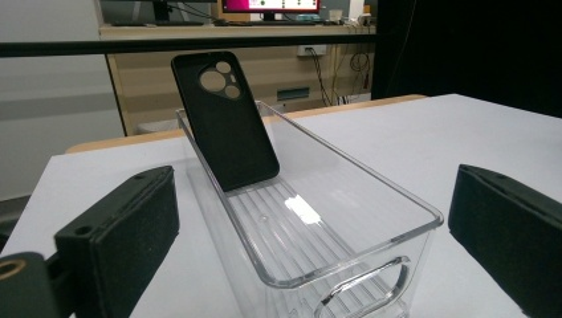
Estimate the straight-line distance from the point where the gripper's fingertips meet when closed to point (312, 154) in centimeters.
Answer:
14.0

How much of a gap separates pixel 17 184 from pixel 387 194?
1612 millimetres

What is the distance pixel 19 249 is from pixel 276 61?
4.873 feet

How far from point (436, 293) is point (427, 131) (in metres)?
0.328

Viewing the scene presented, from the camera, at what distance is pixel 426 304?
0.610 ft

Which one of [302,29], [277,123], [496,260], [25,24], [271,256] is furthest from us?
[302,29]

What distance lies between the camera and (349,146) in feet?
1.347

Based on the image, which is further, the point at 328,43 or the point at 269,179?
the point at 328,43

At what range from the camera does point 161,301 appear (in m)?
0.191

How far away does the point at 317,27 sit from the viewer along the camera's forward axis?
161.8 centimetres

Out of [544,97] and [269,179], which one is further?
[544,97]

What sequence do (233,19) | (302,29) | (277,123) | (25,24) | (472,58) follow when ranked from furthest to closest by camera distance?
1. (233,19)
2. (302,29)
3. (472,58)
4. (25,24)
5. (277,123)

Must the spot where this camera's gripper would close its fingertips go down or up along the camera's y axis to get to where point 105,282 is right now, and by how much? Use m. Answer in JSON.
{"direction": "down", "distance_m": 0.017}

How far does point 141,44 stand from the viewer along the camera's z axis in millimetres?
979

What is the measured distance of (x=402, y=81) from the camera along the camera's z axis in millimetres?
1536

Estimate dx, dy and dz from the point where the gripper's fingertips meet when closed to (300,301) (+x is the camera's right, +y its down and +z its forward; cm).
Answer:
(-0.1, 5.7, 1.5)

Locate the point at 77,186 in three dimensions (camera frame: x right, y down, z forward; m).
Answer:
(-0.223, 0.030, 0.311)

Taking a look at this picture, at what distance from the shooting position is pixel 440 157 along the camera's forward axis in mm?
380

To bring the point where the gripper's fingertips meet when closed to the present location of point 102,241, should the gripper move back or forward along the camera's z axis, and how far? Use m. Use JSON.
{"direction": "back", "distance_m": 0.058}

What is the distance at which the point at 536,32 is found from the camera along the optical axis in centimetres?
108.9

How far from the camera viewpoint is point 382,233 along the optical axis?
0.189 metres

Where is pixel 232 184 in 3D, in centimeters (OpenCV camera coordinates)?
(-5.1, 2.7, 29.7)

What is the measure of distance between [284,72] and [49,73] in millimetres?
1067

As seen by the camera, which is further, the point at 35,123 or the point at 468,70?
the point at 468,70

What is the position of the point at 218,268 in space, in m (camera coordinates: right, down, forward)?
(-0.048, 0.082, 0.214)

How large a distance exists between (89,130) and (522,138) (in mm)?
1484

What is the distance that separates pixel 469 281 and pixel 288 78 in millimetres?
1552
